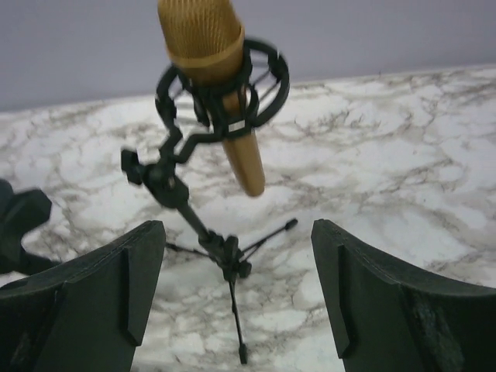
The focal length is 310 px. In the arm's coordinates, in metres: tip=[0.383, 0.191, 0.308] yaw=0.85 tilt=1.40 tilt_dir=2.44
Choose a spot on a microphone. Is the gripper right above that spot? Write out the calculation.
Microphone: at (204, 31)
Where the gripper would land: (277, 312)
Offset right in the picture: about -0.011 m
Offset up in the picture: about 0.099 m
Picture right, in the arm's axes = (cos(yaw), sin(yaw)) = (cos(0.85), sin(0.85)) = (0.660, 0.751)
Picture up, in the arm's axes = (-sin(yaw), cos(yaw)) = (-0.751, 0.660)
Move = offset right * picture right + offset up * picture up = -0.011 * (0.660, 0.751) + 0.099 * (-0.751, 0.660) = (-0.082, 0.057) m
New position = tip + move = (0.383, 0.191) + (-0.082, 0.057) = (0.301, 0.248) m
Distance to move = sqrt((-0.082)^2 + 0.057^2) = 0.100 m
Lined up (within 0.02 m)? 0.100 >= 0.02, so no
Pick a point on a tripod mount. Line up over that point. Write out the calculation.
Tripod mount: at (159, 177)
Where the gripper would land: (277, 312)
Offset right in the picture: about -0.050 m
Offset up in the picture: about 0.040 m
Picture right, in the arm's axes = (cos(yaw), sin(yaw)) = (cos(0.85), sin(0.85)) = (0.660, 0.751)
Picture up, in the arm's axes = (-sin(yaw), cos(yaw)) = (-0.751, 0.660)
Move = offset right * picture right + offset up * picture up = -0.050 * (0.660, 0.751) + 0.040 * (-0.751, 0.660) = (-0.063, -0.011) m
New position = tip + move = (0.383, 0.191) + (-0.063, -0.011) = (0.320, 0.180) m
Distance to move = sqrt((-0.063)^2 + (-0.011)^2) = 0.064 m
Lined up before the move (within 0.02 m)? 0.064 >= 0.02, so no
